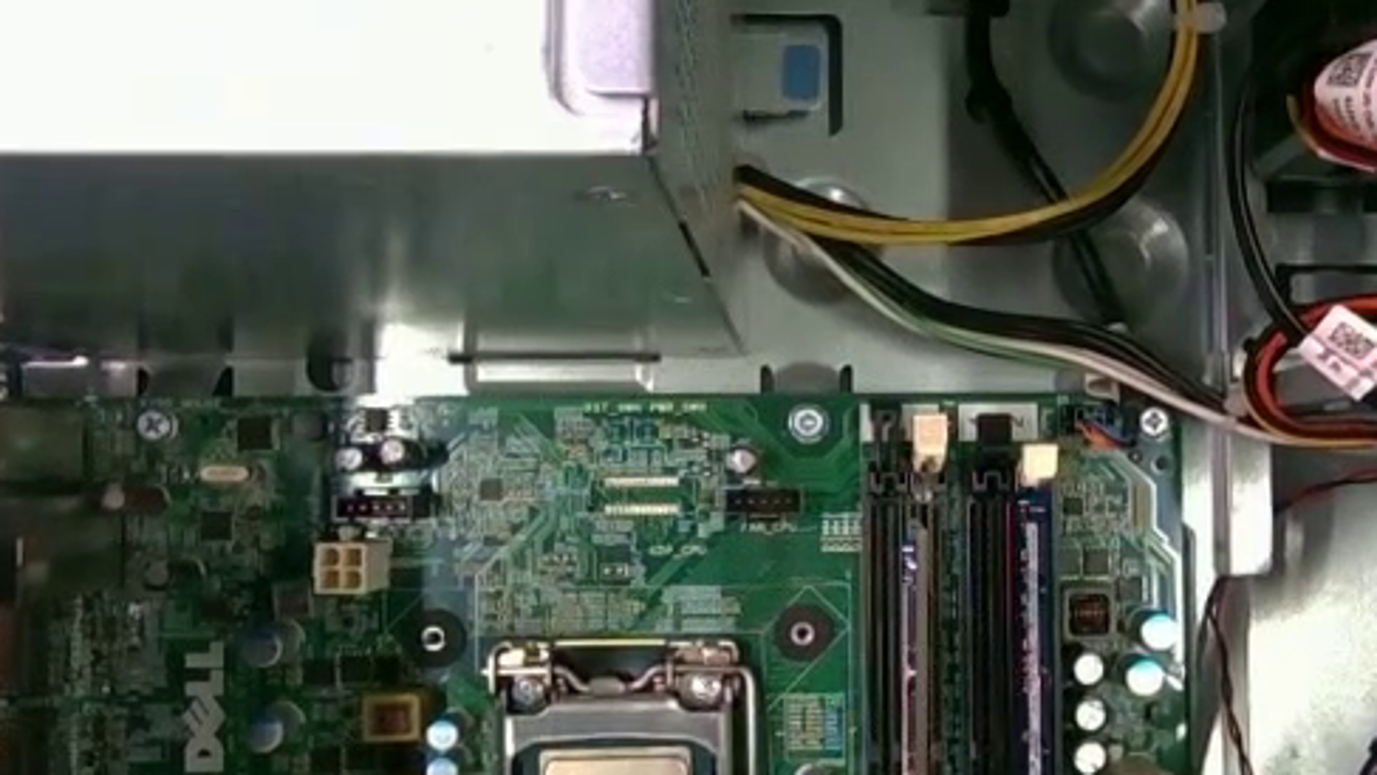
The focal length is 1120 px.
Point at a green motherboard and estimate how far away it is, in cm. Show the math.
Position in the image: (465, 714)
Edges: (46, 759), (1189, 753)
Apparent span = sqrt((1189 - 46)**2 + (759 - 753)**2) = 1143 px
True span ~ 23.4 cm
Depth = focal length * true span / apparent span = 1120 * 23.4 / 1143 = 22.9 cm
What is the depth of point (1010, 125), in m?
0.245
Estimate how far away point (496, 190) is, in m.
0.104
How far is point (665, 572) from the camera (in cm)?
23.1
